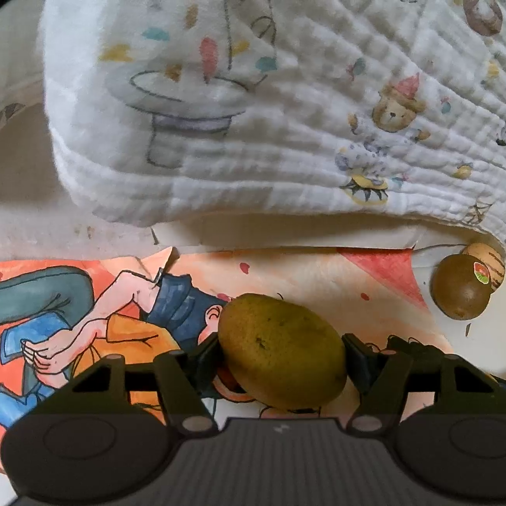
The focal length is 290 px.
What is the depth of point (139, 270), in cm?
17.9
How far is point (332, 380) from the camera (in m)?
0.122
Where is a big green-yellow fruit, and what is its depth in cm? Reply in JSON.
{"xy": [281, 348], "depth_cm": 12.0}
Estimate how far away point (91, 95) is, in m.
0.050
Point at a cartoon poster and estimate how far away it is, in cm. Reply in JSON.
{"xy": [65, 311], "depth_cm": 14.3}
